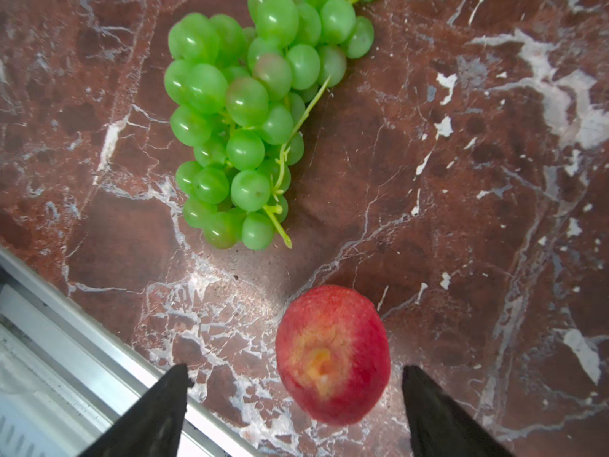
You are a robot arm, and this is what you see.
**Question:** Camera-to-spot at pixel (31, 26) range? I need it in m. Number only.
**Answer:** 0.194

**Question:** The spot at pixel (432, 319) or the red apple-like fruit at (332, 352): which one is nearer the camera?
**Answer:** red apple-like fruit at (332, 352)

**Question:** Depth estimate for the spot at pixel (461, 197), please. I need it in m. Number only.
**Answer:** 0.151

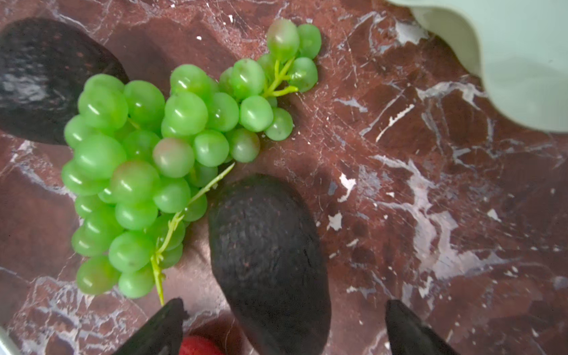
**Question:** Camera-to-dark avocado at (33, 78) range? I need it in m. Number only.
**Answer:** 0.109

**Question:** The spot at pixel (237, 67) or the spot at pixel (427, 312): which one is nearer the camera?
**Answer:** spot at pixel (237, 67)

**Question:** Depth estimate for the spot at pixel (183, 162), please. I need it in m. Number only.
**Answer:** 0.106

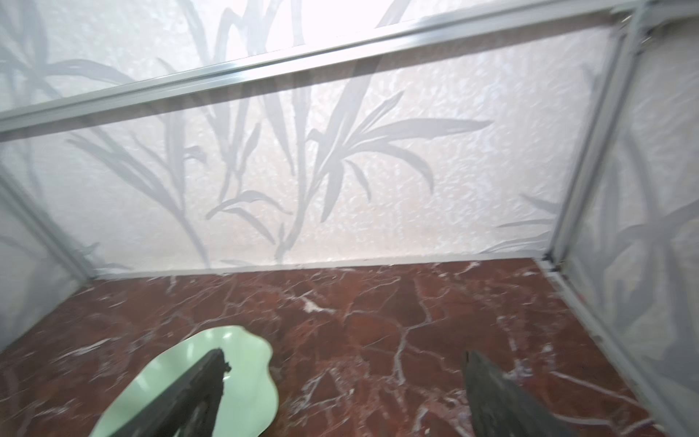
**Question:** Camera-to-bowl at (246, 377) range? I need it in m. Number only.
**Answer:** 0.369

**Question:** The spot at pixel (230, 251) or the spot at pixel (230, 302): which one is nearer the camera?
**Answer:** spot at pixel (230, 302)

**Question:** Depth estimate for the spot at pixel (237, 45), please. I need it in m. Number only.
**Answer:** 0.401

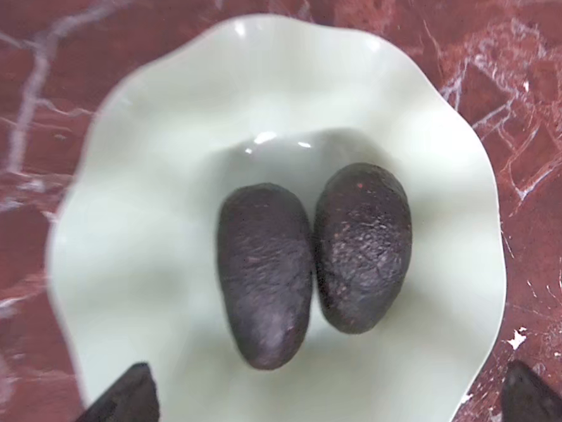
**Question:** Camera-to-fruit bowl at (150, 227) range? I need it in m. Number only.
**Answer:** 0.253

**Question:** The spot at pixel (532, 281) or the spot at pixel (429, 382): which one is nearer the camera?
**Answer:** spot at pixel (429, 382)

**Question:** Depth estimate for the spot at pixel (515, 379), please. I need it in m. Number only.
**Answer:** 0.089

